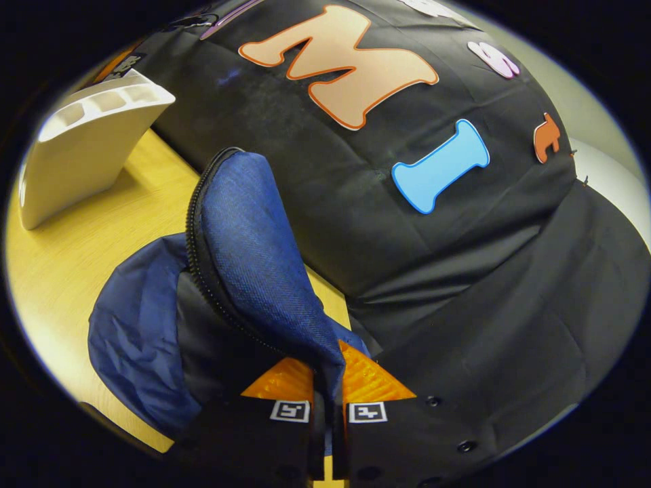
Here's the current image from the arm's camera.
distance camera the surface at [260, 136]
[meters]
0.374 meters.
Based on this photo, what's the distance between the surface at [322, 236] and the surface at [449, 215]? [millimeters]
308 millimeters.
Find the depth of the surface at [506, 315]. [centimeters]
41.8 centimeters.
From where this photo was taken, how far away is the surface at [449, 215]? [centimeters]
44.7 centimeters.
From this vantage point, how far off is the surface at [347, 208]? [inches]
17.8 inches.
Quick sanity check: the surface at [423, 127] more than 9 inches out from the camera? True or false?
True.
